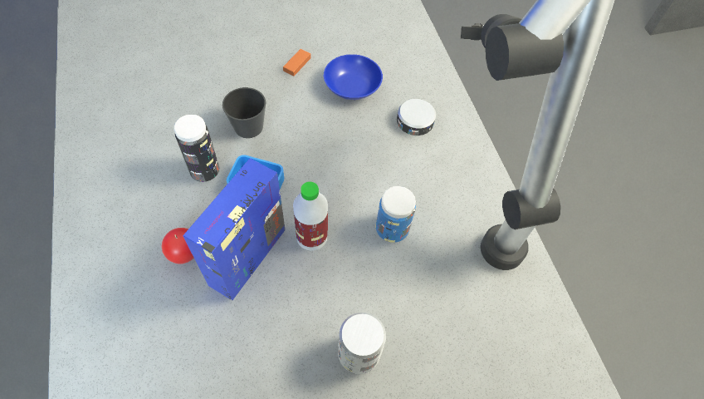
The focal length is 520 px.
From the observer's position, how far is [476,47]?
2.60m

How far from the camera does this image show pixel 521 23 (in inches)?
24.96

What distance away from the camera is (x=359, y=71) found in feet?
4.10

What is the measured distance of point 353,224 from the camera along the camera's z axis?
1.05 m

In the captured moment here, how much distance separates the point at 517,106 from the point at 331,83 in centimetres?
144.6

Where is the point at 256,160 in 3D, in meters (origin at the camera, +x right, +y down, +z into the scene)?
(-0.196, -0.081, 1.076)

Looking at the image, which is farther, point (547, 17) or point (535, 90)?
point (535, 90)

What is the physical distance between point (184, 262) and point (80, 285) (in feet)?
0.63

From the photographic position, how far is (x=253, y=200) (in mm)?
828

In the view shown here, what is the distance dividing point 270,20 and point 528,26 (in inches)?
34.25

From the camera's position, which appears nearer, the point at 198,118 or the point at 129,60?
the point at 198,118

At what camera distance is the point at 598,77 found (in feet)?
8.29

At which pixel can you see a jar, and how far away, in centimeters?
[395, 214], 93.5 centimeters

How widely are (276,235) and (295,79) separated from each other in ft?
1.40

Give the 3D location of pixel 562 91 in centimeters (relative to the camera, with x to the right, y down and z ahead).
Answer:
(28.4, -14.6, 70.5)

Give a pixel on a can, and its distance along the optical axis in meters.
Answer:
(361,342), 0.812 meters

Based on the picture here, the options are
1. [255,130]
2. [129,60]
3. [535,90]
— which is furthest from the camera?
[535,90]

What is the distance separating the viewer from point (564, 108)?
720mm

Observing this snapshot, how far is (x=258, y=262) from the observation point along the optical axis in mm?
980

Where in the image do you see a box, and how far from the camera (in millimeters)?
(237, 229), 823 millimeters

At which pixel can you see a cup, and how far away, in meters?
(245,109), 1.157 meters
